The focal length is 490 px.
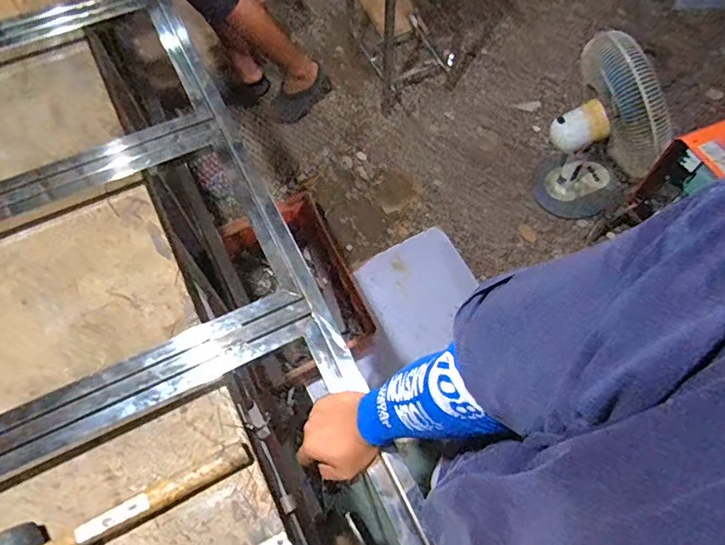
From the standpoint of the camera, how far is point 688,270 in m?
0.205

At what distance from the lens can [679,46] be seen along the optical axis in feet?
7.709

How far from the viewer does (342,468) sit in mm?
626

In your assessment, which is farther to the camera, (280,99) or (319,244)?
(280,99)

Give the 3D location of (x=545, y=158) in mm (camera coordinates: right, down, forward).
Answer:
(704, -437, 1902)

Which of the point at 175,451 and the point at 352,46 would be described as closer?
the point at 175,451

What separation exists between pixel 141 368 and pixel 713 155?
1.325 m

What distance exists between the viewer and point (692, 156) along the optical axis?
3.976ft

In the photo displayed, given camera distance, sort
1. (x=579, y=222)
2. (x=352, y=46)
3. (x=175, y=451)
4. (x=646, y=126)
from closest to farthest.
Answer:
(x=175, y=451) → (x=646, y=126) → (x=579, y=222) → (x=352, y=46)

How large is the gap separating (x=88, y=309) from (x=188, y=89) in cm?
43.5

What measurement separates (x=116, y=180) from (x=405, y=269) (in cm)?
99.9

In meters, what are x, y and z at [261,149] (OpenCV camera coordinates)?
(-0.383, -0.462, 1.857)

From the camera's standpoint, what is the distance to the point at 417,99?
1.922m

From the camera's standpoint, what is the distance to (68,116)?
91.6 centimetres

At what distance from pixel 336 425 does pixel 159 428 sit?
281 millimetres

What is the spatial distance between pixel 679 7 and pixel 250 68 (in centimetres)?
197.2

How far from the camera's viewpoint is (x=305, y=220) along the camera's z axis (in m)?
1.594

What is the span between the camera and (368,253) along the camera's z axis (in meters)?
1.722

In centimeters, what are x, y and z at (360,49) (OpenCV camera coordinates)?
(-0.7, -88.7, 197.5)

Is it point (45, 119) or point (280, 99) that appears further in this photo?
point (280, 99)

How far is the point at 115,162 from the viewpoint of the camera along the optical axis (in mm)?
872

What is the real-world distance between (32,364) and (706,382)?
85.8cm

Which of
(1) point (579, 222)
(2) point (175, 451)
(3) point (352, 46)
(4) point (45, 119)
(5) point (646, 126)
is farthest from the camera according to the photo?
(3) point (352, 46)
